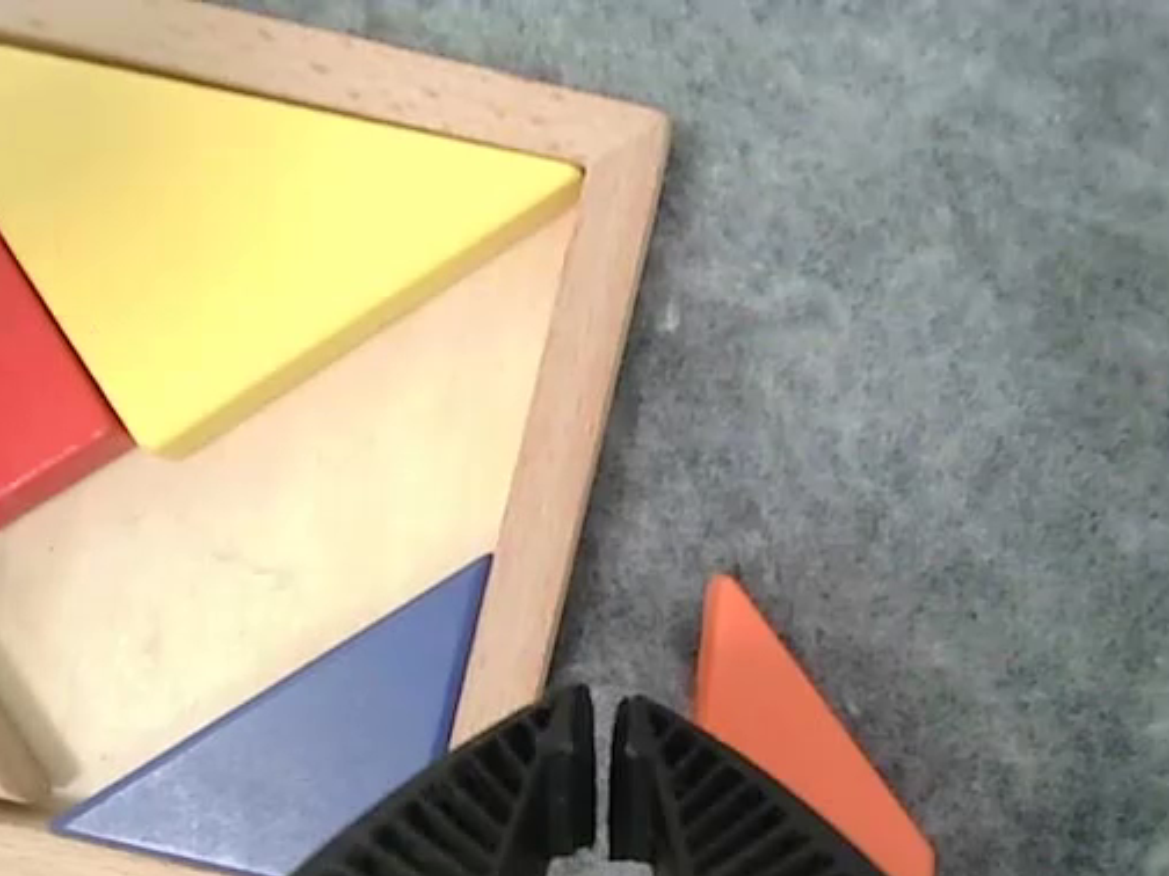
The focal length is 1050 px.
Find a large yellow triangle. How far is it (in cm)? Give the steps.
Location: (212, 237)
Edges: (168, 453), (243, 97)
Apparent size = sqrt((243 - 168)^2 + (453 - 97)^2) = 364 px
Real size ≈ 4.9 cm
Distance = focal length * real size / apparent size = 1050 * 4.9 / 364 = 14.1 cm
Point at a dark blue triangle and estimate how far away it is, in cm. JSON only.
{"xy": [247, 798], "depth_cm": 14.0}
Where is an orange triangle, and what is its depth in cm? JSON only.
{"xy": [757, 701], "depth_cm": 14.0}
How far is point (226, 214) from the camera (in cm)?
14.2
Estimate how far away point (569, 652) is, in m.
0.15
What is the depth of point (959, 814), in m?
0.15
